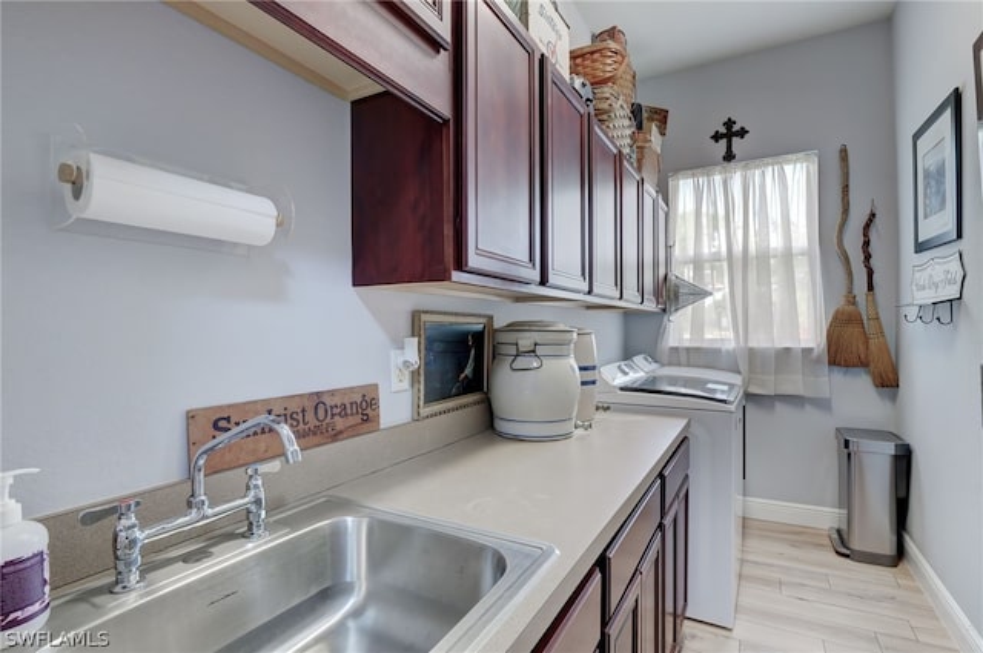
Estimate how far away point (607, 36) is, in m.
2.215
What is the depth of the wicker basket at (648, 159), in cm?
246.5
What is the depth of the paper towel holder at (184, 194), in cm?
77.0
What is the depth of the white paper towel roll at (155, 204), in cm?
75.1
